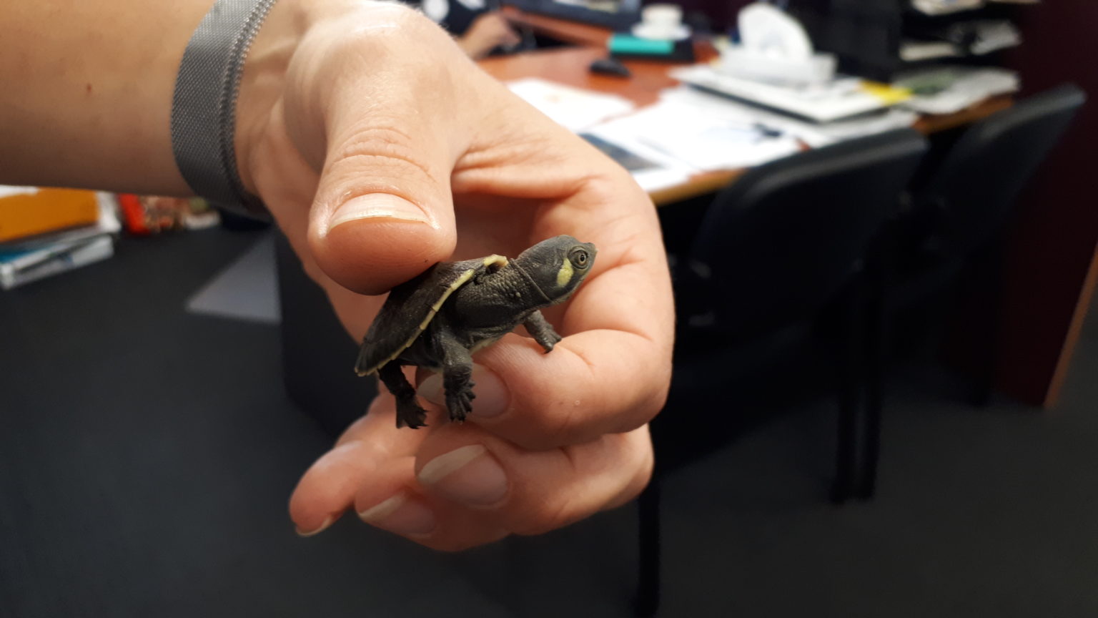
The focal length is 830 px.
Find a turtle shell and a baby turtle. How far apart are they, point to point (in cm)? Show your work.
Turtle shell: at (415, 309), depth ≈ 13.4 cm
Baby turtle: at (467, 318), depth ≈ 13.9 cm
Offset in the image plane ≈ 0.8 cm
Depth offset = 13.9 − 13.4 = 0.5 cm
Total distance = √(offset in the image plane² + depth offset²) = √(0.8² + 0.5²) = 0.9 cm
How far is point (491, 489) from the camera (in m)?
0.14
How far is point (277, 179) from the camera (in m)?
0.17
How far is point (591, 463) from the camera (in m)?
0.15
